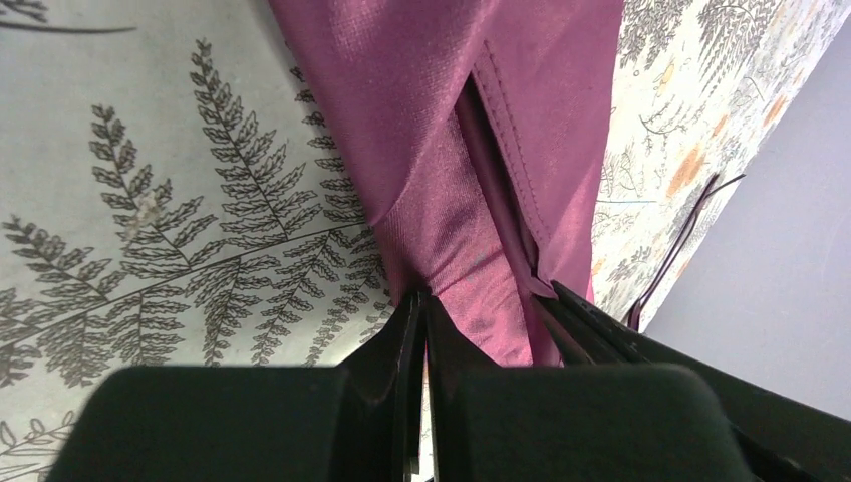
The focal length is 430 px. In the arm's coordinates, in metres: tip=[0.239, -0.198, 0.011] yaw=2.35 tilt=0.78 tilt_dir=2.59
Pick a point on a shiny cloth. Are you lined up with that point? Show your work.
Shiny cloth: pixel (480, 213)
Going straight down, the gripper lands at: (415, 295)
Error right in the picture ≈ 0.027 m
Error up in the picture ≈ 0.023 m
Picture right, in the arm's axes = (cos(yaw), sin(yaw)) = (cos(2.35), sin(2.35)) = (-0.703, 0.711)
Picture up, in the arm's axes = (-sin(yaw), cos(yaw)) = (-0.711, -0.703)
Move = error right * picture right + error up * picture up = 0.027 * (-0.703, 0.711) + 0.023 * (-0.711, -0.703) = (-0.035, 0.003) m
Target = tip + move = (0.239, -0.198) + (-0.035, 0.003) = (0.204, -0.195) m
Length of the move = sqrt((-0.035)^2 + 0.003^2) = 0.035 m
Lined up (within 0.02 m)? 0.035 >= 0.02, so no
